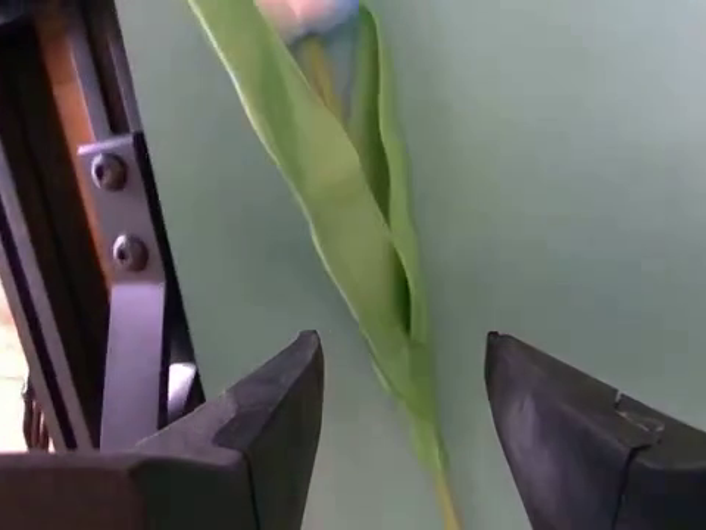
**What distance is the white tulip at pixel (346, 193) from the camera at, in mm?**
102

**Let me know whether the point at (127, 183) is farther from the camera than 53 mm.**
yes

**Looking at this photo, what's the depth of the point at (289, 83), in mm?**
94

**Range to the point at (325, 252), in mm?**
102

